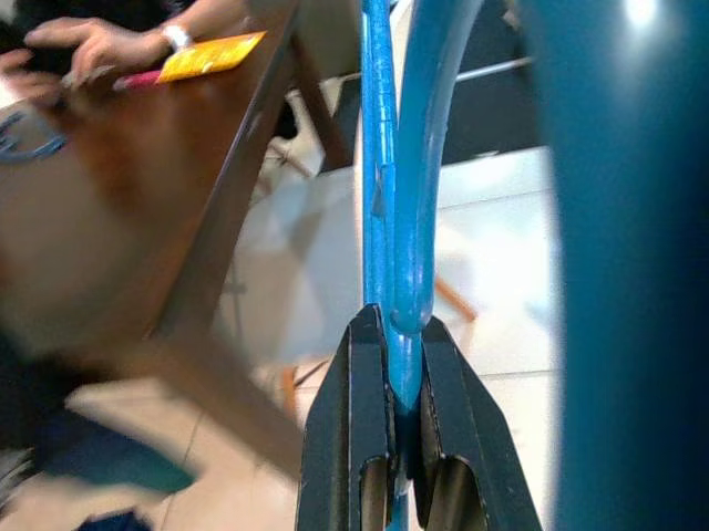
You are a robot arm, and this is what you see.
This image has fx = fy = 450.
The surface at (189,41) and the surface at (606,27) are 83.6cm apart.
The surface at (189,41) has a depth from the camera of 75.5cm.
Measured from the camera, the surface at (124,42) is 75.2cm away.
